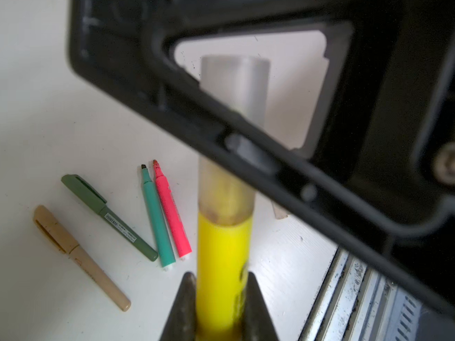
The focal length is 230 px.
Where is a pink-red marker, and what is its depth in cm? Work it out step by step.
Position in the image: (172, 212)
Endpoints: (154, 160), (186, 255)
Size in the image = √((186 − 154)² + (255 − 160)²) = 100 px
Real size ≈ 11.6 cm
Depth = focal length × real size ÷ size in the image = 230 × 11.6 ÷ 100 = 26.7 cm
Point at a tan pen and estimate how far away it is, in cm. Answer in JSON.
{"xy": [80, 255], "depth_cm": 23.7}
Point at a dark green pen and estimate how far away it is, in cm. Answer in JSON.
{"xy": [108, 215], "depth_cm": 25.8}
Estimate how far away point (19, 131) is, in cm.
28.0
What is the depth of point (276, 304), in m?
0.27
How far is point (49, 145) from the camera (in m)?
0.28
